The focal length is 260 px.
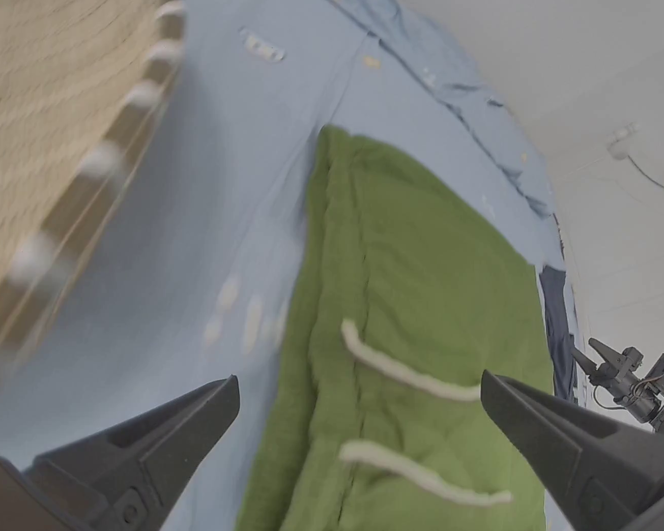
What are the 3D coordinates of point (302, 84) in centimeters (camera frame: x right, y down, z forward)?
(-3.1, -16.9, 21.6)

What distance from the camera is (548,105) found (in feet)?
3.693

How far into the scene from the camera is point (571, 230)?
83.5 cm

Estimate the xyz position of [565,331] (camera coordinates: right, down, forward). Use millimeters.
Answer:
(577, 176, 503)

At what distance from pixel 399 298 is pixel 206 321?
122 millimetres

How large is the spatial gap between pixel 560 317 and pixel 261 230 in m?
0.726

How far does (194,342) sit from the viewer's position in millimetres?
118

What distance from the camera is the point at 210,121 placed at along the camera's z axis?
154 mm

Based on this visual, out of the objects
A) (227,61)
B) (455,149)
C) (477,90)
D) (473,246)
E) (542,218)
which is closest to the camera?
(227,61)

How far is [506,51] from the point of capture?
0.962 m

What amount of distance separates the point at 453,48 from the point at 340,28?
1.280ft

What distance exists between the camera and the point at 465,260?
0.851 feet

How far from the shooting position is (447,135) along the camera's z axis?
15.63 inches

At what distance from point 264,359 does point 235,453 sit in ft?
0.166

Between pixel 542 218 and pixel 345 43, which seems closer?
pixel 345 43

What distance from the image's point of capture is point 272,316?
0.470ft

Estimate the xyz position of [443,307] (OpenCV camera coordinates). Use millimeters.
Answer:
(92, 36, 207)

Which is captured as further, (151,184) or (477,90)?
(477,90)

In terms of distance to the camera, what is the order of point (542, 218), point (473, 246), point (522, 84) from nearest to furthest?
point (473, 246)
point (542, 218)
point (522, 84)

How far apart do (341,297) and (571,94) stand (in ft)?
6.384

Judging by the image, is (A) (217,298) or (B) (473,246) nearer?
(A) (217,298)

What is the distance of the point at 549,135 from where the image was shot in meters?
1.114

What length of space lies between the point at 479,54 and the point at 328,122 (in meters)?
1.509
